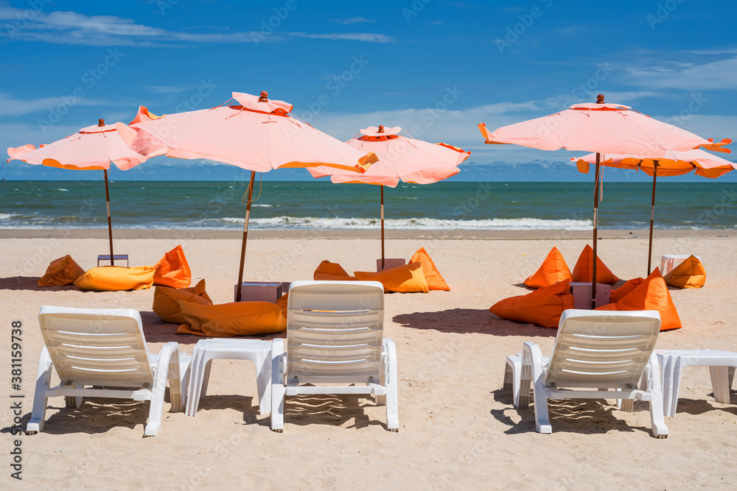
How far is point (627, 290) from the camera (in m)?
6.56
